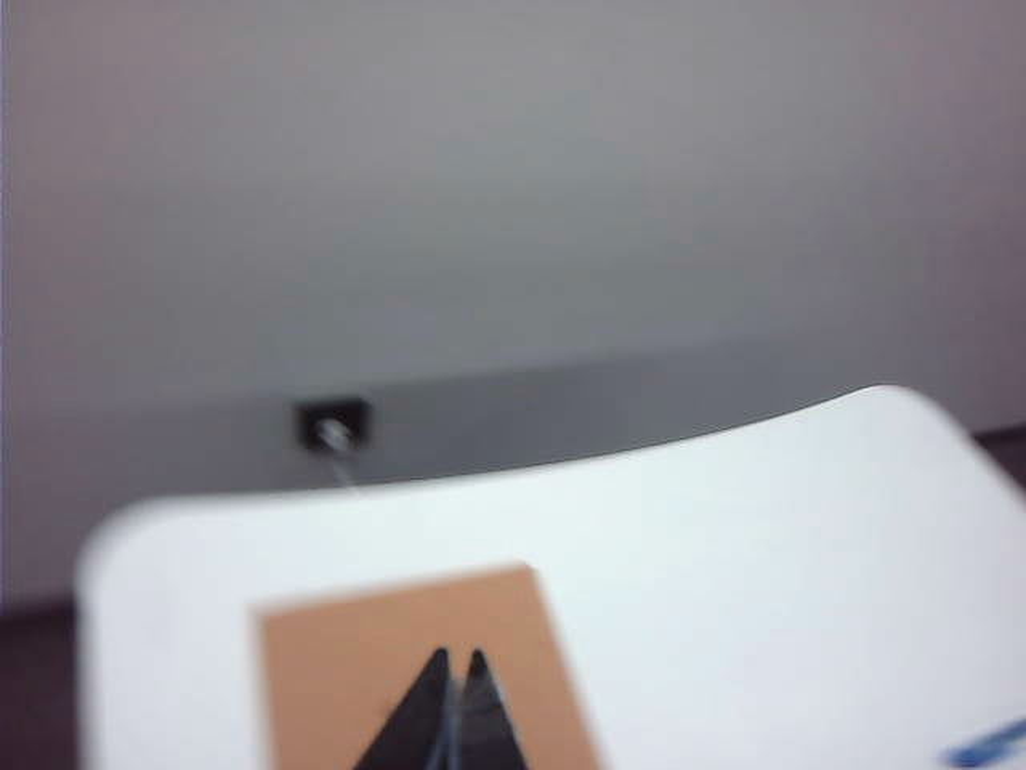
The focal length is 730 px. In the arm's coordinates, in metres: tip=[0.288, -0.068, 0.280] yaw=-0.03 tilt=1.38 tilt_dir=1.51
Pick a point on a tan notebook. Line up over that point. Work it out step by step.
Tan notebook: at (343, 661)
Going straight down, the gripper lands: below the image
Offset right in the image ≈ -0.049 m
Offset up in the image ≈ 0.177 m
Image right, in the arm's axes = (cos(yaw), sin(yaw)) = (cos(-0.03), sin(-0.03)) = (1.000, -0.030)
Image up, in the arm's axes = (-sin(yaw), cos(yaw)) = (0.030, 1.000)
Move = offset right × image right + offset up × image up = -0.049 × (1.000, -0.030) + 0.177 × (0.030, 1.000) = (-0.044, 0.178) m
Goal = tip + move = (0.288, -0.068) + (-0.044, 0.178) = (0.244, 0.110) m
Distance to move = √((-0.044)² + 0.178²) = 0.183 m
Already lined up (within 0.02 m)? 0.183 ≥ 0.02, so no
